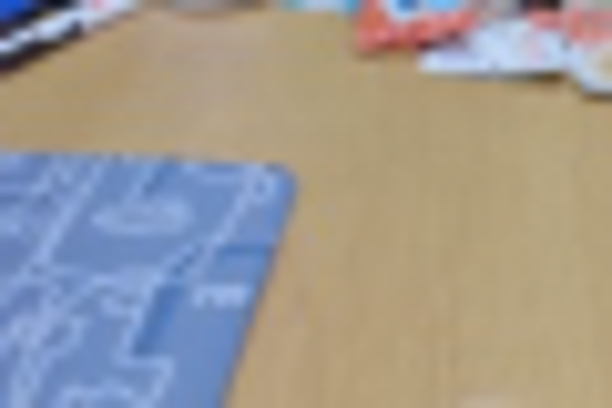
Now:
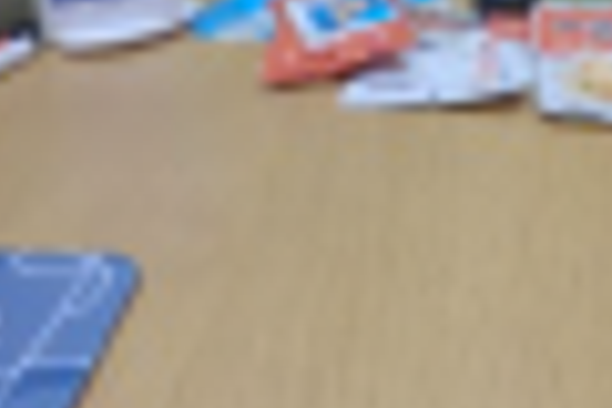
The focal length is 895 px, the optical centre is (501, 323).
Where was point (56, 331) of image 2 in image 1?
[240, 216]
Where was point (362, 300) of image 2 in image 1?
[469, 210]
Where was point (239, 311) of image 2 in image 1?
[381, 211]
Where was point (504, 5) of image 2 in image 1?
[540, 0]
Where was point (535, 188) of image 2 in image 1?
[581, 143]
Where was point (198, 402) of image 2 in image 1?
[365, 268]
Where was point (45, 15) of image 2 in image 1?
out of view
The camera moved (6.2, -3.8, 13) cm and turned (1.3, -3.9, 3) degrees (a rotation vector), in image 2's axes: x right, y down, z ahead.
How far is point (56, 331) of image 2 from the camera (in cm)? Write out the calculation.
Match in image 1: (240, 216)
Lens distortion: too large to triangulate
Depth ≈ 29.4 cm
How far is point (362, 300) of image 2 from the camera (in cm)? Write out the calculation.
Match in image 1: (469, 210)
Lens distortion: small
Without the rotation = (469, 210) rotated by (-1.3, 3.9, -3) degrees = (525, 231)
Shift in x = 525 − 362 = 163 px
Pixels from centre = 525 − 501 = 24 px
Depth = (focal length × move right − pixels from centre × move ahead) / shift = (895 × 6.2 − 24 × 13) / 163 = (5549 − 312) / 163 = 5237 / 163 = 32.1 cm
